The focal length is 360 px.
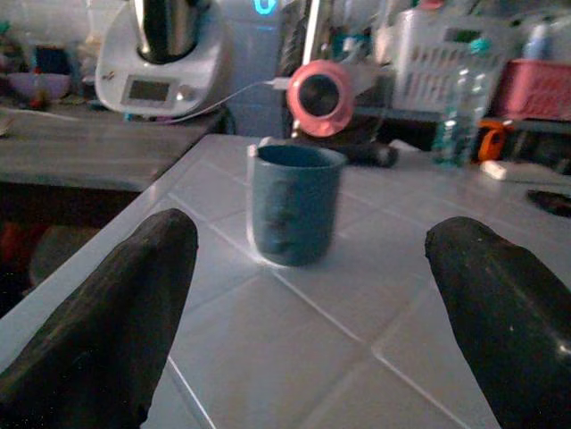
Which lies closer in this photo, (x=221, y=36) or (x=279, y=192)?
(x=279, y=192)

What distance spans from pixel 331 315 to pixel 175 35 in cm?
79.0

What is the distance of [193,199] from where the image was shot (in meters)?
0.466

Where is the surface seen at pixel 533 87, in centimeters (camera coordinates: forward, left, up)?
(73.8, -50.6, 25.2)

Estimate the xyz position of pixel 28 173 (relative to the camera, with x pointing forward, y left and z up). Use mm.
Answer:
(504, 364, 51)

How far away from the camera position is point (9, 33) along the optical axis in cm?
98.4

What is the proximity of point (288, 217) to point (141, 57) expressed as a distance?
76.2cm

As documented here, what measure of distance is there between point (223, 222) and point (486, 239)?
35.6 cm

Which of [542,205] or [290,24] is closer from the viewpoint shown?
[542,205]

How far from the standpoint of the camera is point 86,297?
6.2 centimetres

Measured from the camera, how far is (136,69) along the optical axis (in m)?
0.853

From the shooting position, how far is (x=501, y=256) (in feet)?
0.241

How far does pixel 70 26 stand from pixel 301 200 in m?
1.082

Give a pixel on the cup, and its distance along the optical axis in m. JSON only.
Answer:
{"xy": [293, 204], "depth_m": 0.287}

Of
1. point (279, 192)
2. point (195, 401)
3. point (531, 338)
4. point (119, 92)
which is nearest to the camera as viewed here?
point (531, 338)

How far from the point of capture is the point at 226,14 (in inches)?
36.82

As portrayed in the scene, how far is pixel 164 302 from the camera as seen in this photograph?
0.253ft

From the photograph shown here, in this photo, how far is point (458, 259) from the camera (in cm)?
8.4
